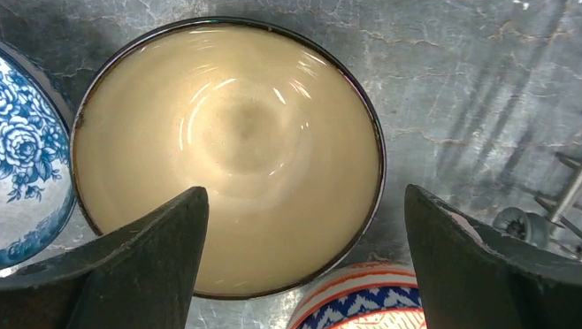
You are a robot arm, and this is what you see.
The depth offset of the point at column 71, row 15 relative to the point at column 284, row 67 is three centimetres.
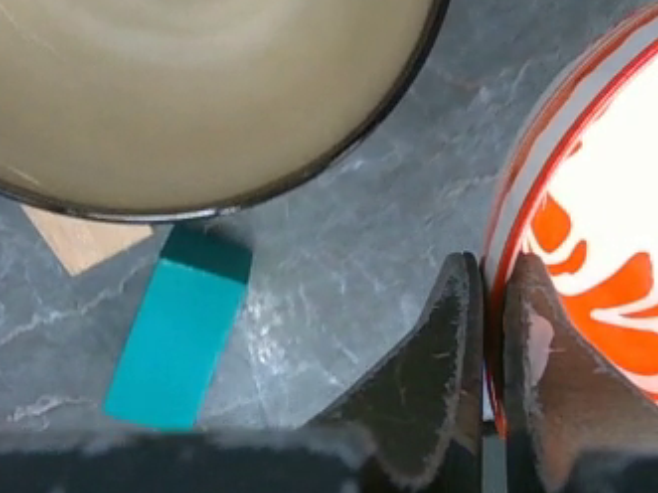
The depth offset of the point at column 390, row 251 relative to the point at column 106, row 169 is seven centimetres.
